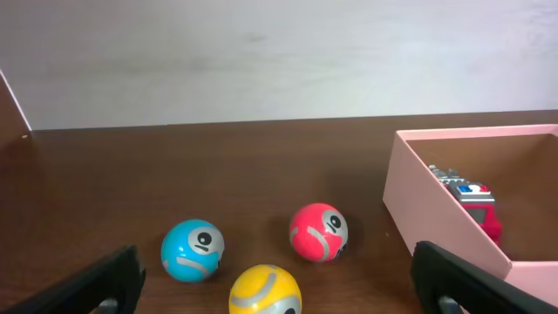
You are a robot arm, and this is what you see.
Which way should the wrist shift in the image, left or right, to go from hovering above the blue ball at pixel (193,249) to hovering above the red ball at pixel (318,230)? right
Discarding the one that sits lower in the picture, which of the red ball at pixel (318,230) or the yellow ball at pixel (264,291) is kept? the red ball
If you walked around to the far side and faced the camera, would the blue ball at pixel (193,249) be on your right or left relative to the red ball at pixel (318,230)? right
